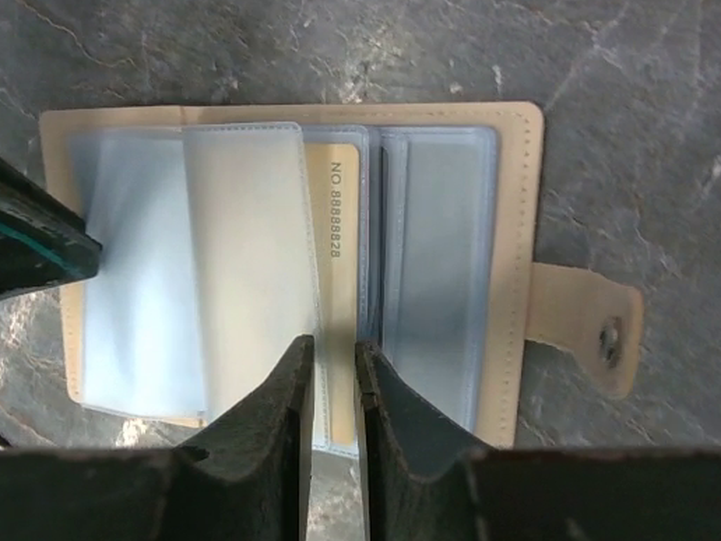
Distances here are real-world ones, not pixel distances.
Question: Can you measure point 66,337 to point 126,292? Write numbers in words.
Answer: four centimetres

Question: Find the depth of point 169,27. Write numbers in words.
Answer: sixteen centimetres

Question: Which is at less depth: point 166,27 or point 66,337?
Answer: point 166,27

Question: How far off is point 322,302 from point 169,27? Write numbers in words.
Answer: nine centimetres

Question: Find the real distance, not the image one, between point 166,27 and point 134,231. Write numbers in words.
Answer: six centimetres

Question: Report the depth value at point 178,153. Write numbers in words.
Answer: sixteen centimetres

Question: the depth at point 134,231? Write numbers in words.
Answer: seventeen centimetres

Question: Find the distance between point 322,302 and the camera. Write numbers in words.
Answer: sixteen centimetres

